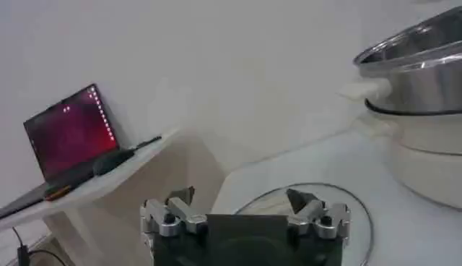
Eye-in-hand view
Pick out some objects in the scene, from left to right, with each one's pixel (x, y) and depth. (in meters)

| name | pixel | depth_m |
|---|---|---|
| black laptop | [66, 139] | 0.892 |
| black computer mouse | [108, 162] | 0.590 |
| white electric steamer pot | [409, 85] | 0.275 |

